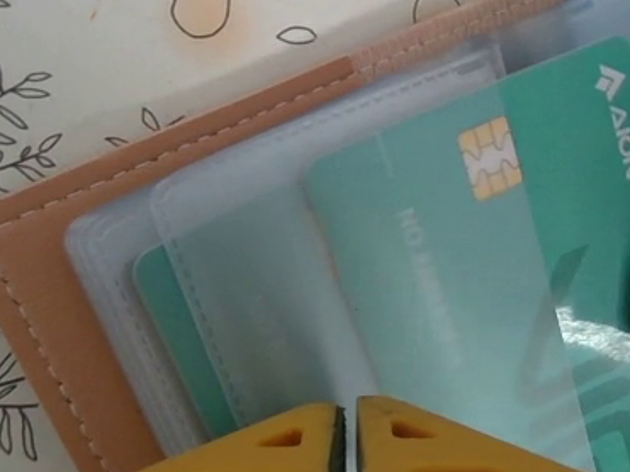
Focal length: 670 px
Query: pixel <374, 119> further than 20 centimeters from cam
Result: No
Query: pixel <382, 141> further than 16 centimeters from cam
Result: No
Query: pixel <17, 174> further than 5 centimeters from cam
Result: Yes
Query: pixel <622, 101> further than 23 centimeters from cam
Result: No
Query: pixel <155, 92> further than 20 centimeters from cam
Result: No
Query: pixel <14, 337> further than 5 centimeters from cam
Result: Yes
